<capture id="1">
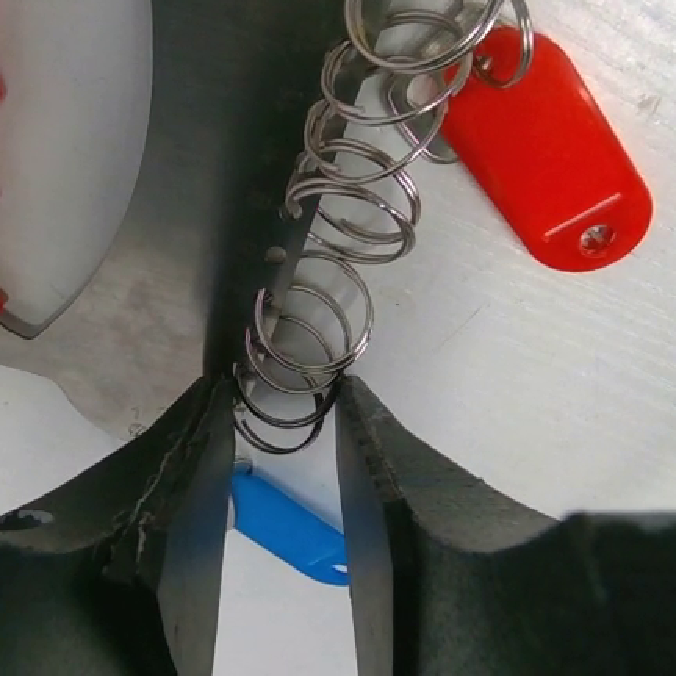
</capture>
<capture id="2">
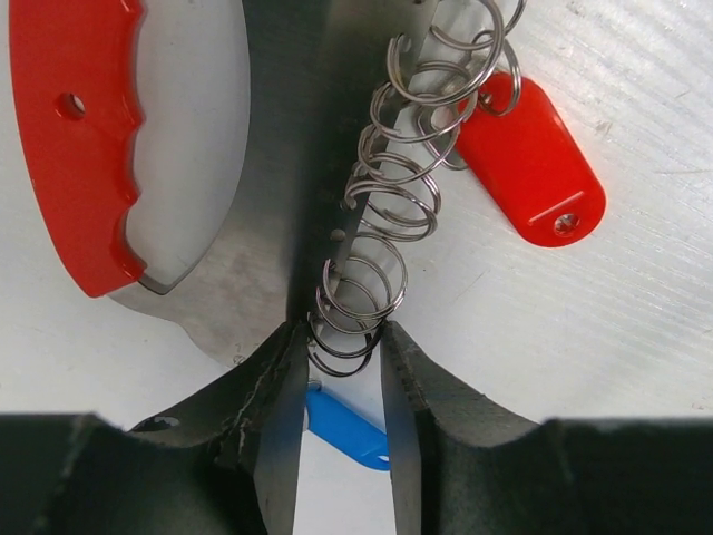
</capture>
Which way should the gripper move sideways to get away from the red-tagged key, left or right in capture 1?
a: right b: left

b

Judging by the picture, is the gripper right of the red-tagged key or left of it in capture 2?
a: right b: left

b

